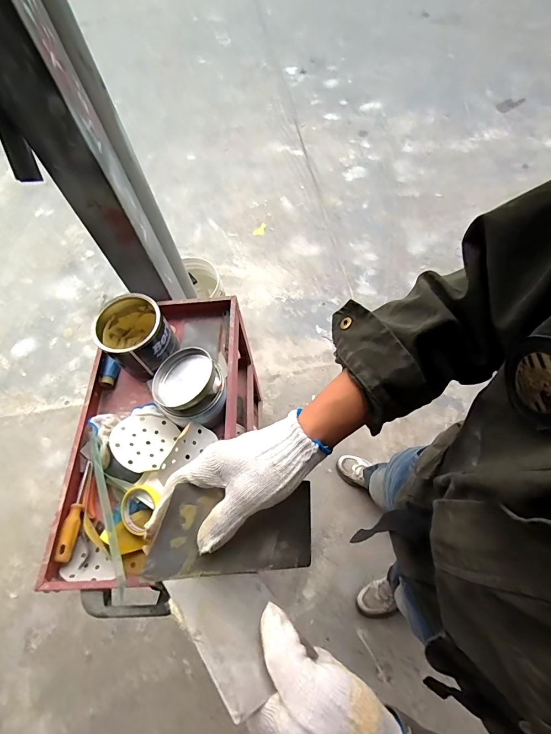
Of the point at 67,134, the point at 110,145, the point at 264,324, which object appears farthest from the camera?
the point at 264,324

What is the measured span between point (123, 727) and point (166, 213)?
2306 millimetres

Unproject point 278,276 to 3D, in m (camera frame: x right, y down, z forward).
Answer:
(0.016, -0.472, 1.873)

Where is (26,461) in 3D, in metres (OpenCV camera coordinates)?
(-1.047, 0.398, 1.512)

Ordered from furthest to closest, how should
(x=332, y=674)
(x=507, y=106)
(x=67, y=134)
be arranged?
1. (x=507, y=106)
2. (x=67, y=134)
3. (x=332, y=674)

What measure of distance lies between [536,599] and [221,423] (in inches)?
24.41

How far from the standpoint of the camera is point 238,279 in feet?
6.244

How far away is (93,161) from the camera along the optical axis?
0.633 meters

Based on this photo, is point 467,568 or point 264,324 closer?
point 467,568

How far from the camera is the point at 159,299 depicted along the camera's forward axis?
0.923 metres

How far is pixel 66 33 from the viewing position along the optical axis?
0.585 metres

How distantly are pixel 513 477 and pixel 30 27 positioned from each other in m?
0.760

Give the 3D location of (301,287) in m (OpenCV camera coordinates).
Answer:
(0.132, -0.402, 1.812)

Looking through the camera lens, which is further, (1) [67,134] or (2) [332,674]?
(1) [67,134]

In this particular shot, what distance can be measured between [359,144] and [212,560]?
8.370ft

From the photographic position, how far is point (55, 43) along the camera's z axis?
0.542 metres

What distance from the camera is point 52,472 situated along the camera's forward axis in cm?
149.6

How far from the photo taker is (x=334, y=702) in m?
0.218

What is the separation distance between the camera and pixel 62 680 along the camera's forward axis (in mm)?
1157

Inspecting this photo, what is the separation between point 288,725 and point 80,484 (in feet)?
2.230

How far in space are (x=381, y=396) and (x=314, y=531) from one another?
3.689ft

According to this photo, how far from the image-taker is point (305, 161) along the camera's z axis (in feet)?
7.277

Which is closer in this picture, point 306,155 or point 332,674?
point 332,674
